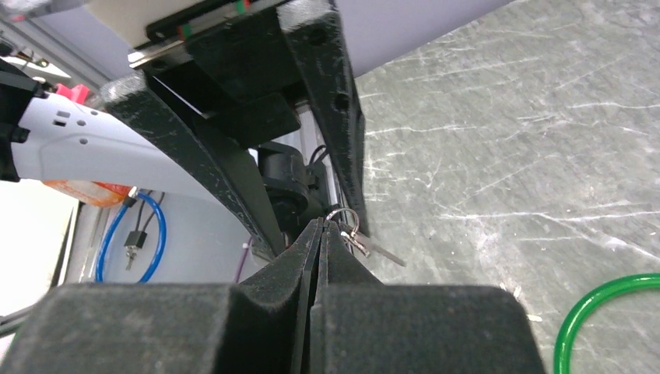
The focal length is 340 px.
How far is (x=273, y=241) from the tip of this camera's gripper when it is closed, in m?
0.052

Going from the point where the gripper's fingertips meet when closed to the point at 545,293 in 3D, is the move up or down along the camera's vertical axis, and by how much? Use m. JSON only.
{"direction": "down", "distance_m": 0.086}

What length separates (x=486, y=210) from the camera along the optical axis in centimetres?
39.0

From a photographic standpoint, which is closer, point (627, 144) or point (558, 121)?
point (627, 144)

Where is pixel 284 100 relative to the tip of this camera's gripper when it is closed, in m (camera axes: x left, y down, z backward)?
(0.022, -0.064, -0.030)

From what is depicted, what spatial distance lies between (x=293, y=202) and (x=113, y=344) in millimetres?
347

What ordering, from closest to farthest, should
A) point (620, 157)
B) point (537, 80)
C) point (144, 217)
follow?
1. point (620, 157)
2. point (537, 80)
3. point (144, 217)

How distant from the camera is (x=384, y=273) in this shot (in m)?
0.408

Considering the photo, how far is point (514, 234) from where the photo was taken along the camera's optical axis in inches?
14.34

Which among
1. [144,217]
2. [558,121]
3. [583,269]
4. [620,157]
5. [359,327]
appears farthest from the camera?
[144,217]

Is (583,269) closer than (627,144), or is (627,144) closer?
(583,269)

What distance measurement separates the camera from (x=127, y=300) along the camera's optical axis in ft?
0.107

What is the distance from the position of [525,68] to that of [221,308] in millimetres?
531

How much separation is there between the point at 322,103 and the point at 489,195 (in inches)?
12.32

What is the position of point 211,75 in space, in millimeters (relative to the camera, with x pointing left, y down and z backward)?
(54, -47, -145)

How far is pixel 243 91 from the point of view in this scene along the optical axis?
16.1 cm

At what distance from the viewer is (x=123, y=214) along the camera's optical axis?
705 mm

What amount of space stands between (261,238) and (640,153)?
1.306ft

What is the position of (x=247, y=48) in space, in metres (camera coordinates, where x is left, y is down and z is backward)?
(0.036, -0.056, -0.137)

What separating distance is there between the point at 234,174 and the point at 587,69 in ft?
1.510

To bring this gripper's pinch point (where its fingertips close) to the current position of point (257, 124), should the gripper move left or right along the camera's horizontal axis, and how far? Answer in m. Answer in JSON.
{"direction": "left", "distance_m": 0.039}

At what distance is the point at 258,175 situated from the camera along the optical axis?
0.689 ft

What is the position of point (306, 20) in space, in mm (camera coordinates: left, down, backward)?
(11, -59, -121)

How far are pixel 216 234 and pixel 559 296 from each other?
0.477 meters

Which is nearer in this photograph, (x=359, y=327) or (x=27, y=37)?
(x=359, y=327)

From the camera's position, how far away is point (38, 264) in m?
2.203

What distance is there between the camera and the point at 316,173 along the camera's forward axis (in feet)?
1.699
